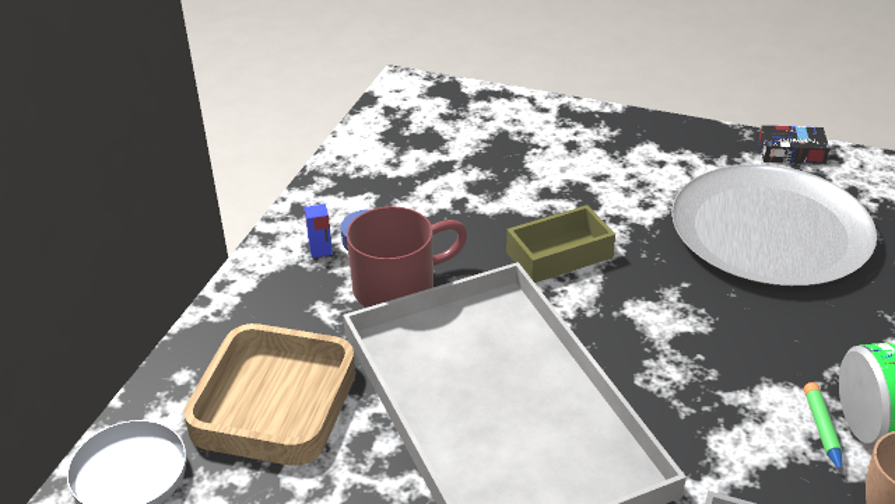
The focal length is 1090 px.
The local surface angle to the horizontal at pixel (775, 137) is 0 degrees.
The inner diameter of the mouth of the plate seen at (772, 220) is 20.7 cm.
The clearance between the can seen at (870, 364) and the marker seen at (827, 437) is 1.3 cm.
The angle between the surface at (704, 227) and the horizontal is 0 degrees.
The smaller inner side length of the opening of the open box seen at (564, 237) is 4.7 cm.
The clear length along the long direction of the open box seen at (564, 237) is 8.6 cm.
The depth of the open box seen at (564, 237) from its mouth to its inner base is 2.6 cm.
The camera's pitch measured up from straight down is 51 degrees.
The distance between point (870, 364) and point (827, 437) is 7.5 cm.
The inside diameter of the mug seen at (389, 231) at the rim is 8.0 cm.
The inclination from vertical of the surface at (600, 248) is 0 degrees.
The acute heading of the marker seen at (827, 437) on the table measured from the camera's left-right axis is 90 degrees.
